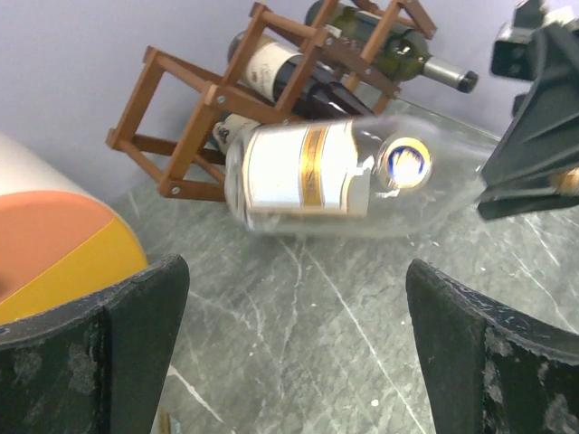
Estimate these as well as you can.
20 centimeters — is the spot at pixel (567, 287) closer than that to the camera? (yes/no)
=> no
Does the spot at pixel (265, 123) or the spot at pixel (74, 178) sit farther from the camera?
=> the spot at pixel (74, 178)
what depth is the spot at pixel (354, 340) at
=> 44.4 centimeters
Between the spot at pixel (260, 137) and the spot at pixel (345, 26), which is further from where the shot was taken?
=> the spot at pixel (345, 26)
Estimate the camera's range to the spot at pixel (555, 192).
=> 24.4 centimeters
